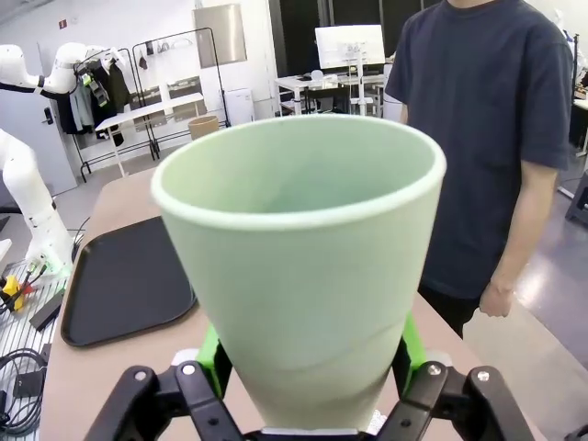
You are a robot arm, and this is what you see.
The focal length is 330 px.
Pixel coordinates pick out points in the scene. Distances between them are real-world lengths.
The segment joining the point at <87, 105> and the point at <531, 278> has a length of 177.3 inches.
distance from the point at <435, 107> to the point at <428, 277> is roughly 14.9 inches
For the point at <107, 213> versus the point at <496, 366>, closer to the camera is the point at <107, 213>.
